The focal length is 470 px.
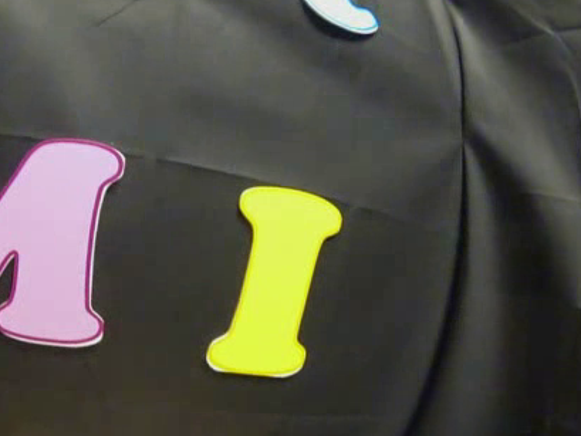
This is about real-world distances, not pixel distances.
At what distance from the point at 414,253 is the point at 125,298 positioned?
1.648 feet

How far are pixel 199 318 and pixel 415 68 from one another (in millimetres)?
659

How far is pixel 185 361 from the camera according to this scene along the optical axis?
618 mm

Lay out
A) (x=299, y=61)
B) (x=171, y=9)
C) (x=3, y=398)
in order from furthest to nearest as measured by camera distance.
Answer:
(x=299, y=61) → (x=171, y=9) → (x=3, y=398)

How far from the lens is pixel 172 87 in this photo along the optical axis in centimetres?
61.9

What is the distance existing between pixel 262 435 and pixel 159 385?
213 mm

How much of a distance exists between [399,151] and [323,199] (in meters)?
0.20

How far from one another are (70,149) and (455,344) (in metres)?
0.76

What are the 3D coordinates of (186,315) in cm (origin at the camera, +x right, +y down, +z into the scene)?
(-14.4, 15.7, 61.7)

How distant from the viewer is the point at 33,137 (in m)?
0.53

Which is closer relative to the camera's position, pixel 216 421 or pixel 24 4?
pixel 24 4

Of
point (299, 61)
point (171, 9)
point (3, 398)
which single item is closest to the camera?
point (3, 398)

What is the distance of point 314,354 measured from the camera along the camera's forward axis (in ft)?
2.33

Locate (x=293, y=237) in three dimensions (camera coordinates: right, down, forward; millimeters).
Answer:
(4, 33, 686)

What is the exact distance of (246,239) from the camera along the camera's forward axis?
2.151ft

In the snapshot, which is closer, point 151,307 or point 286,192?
point 151,307

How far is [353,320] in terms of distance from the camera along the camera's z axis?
29.17 inches

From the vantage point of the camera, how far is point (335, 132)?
0.73 m

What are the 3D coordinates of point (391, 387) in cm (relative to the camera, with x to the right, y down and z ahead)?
(21.0, 32.6, 78.7)

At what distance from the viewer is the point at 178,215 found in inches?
24.13

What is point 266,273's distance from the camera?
66.7 centimetres

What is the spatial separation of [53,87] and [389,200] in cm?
55.6
